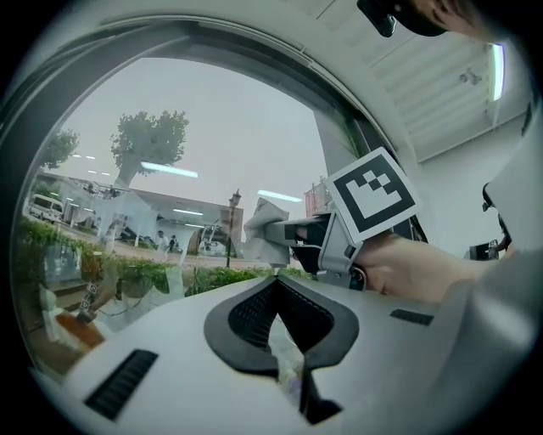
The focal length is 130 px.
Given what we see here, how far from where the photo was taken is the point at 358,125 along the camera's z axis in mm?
943

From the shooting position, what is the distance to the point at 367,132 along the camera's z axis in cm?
86.9
